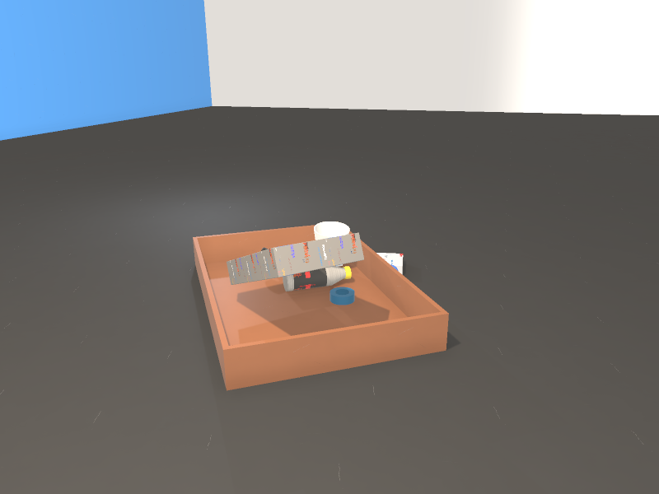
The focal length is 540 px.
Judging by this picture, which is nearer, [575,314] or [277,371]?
[277,371]

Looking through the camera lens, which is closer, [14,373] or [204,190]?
[14,373]

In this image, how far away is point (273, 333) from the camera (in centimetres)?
104.9

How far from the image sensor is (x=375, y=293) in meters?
1.225

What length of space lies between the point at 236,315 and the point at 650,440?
2.467 feet

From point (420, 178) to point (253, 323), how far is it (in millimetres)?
1502

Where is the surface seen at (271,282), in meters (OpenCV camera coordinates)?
(-0.138, 0.085, 1.287)

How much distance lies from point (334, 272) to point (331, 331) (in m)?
0.349

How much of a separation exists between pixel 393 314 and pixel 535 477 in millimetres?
476

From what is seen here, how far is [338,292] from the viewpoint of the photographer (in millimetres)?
1204

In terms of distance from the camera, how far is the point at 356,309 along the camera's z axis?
1.149 m

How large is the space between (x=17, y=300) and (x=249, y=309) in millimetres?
529

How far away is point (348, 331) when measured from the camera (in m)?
0.912

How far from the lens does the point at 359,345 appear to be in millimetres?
928

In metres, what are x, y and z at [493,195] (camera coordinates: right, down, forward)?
(0.637, -0.200, 2.094)

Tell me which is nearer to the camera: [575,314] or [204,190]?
[575,314]

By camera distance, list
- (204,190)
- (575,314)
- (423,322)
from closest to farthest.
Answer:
(423,322) < (575,314) < (204,190)

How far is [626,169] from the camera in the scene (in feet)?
8.407

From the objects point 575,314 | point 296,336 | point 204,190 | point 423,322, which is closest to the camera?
point 296,336

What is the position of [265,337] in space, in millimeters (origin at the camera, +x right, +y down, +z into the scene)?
(-122, 173, 1036)

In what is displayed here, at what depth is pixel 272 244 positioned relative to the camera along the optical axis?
4.765 ft

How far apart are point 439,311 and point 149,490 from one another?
55.3 centimetres

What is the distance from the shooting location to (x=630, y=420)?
2.614ft
